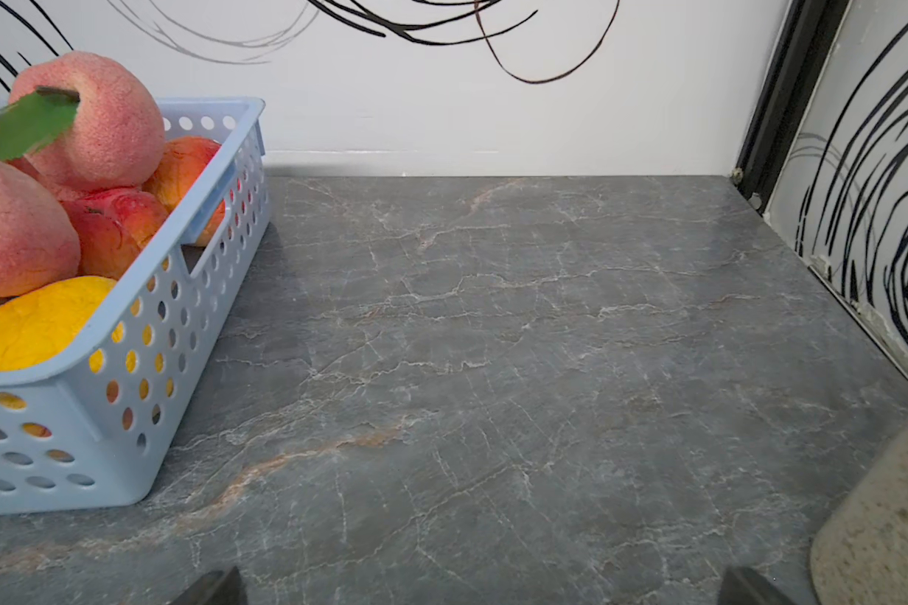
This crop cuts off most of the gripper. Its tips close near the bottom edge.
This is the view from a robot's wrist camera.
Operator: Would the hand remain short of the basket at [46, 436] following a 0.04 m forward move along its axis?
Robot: yes
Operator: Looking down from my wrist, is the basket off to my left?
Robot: yes
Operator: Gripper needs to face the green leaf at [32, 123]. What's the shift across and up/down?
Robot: left by 0.216 m, up by 0.057 m
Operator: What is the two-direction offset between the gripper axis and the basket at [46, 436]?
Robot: left by 0.156 m, down by 0.028 m
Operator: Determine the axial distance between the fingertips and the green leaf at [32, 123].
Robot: approx. 0.183 m
